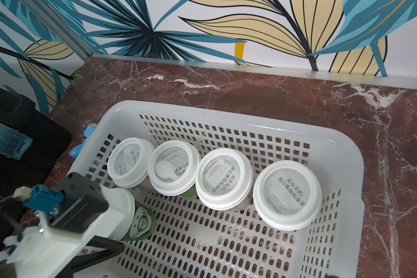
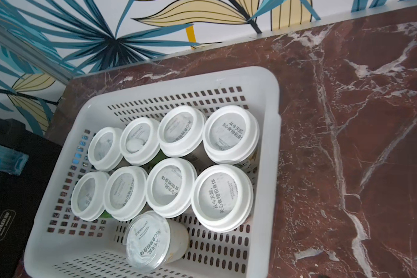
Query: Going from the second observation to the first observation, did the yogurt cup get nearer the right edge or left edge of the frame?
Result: right edge
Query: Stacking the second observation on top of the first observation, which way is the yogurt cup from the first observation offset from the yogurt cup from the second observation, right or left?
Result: right
